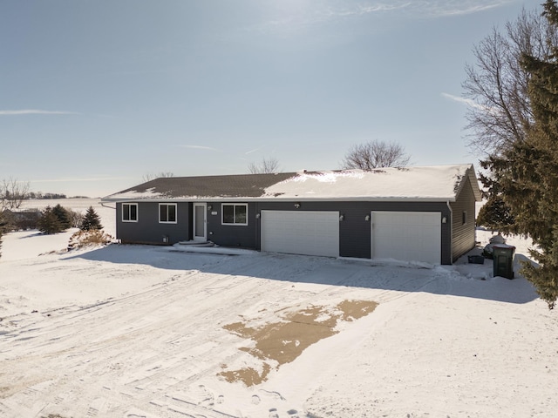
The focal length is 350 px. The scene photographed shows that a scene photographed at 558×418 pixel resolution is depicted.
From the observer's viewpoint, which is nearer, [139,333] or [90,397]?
[90,397]

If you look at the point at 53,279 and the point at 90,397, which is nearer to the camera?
the point at 90,397

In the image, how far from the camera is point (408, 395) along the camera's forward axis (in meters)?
4.05

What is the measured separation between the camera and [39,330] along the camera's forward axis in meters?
6.66

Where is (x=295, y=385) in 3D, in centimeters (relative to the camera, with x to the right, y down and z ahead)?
(21, 230, 454)

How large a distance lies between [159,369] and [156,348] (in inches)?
32.3

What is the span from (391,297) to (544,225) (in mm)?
3993

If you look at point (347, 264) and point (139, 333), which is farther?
point (347, 264)

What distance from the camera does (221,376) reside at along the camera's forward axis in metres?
4.82

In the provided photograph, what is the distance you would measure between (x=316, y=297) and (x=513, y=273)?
6026 millimetres

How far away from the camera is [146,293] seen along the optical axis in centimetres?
941

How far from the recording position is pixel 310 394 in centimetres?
425

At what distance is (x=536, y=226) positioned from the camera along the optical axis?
5457mm

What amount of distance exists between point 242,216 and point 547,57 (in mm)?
12500

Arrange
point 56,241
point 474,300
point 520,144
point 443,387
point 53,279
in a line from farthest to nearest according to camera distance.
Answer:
point 56,241 → point 53,279 → point 474,300 → point 520,144 → point 443,387

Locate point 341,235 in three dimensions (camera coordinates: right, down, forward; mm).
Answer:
(2429, 1036, 13586)

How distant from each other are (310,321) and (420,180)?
9.02 meters

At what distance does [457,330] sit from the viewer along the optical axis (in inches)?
245

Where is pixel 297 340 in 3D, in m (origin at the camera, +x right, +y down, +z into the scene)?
(0.33, 2.31, 6.10)

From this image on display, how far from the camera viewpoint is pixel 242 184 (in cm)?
1817

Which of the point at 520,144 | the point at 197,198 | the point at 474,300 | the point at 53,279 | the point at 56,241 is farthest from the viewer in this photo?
the point at 56,241

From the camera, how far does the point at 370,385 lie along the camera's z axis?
171 inches

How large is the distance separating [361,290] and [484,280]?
12.0 feet
